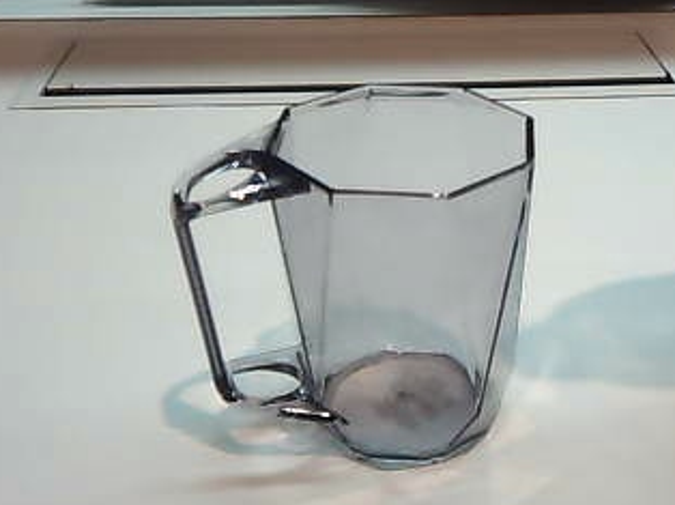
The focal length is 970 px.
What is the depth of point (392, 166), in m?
0.321
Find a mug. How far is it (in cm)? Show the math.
Position in the image: (415, 355)
Edges: (341, 442), (356, 89)
Span in the image = √((356 − 341)² + (442 − 89)²) = 353 px
Real span ≈ 11.4 cm
Distance from the camera = focal length × real span ÷ span in the image = 970 × 11.4 ÷ 353 = 31.3 cm
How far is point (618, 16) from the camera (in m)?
0.702
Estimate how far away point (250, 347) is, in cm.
37.1
